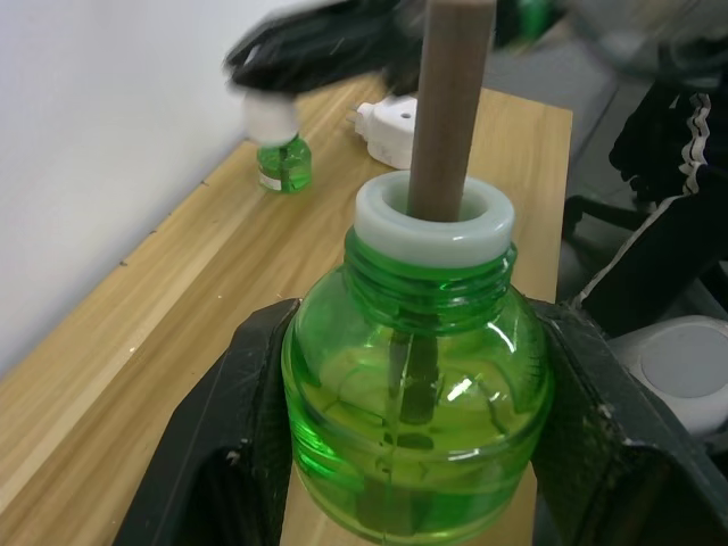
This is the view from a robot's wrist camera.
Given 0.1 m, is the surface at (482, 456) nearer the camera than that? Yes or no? yes
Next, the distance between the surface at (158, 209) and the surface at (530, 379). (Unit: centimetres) 32.8 cm
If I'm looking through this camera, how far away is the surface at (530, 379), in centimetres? 6.8 cm
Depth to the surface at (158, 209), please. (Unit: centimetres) 33.6 cm
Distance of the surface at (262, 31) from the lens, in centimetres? 20.4 cm
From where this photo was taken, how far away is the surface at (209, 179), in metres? 0.367 m
